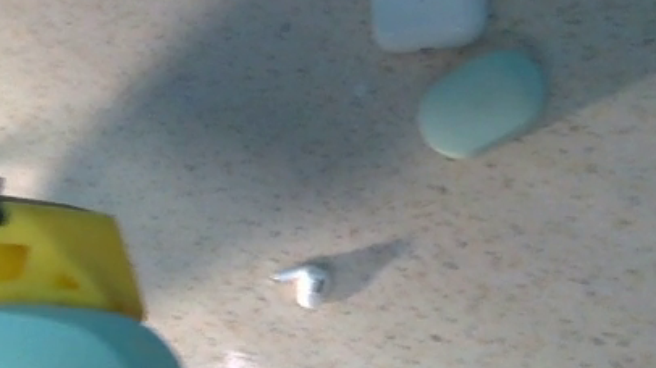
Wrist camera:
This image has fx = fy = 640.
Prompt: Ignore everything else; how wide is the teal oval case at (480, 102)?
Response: 4.2 cm

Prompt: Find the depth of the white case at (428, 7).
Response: 32.2 cm

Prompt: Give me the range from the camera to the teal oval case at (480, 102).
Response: 29.7 cm

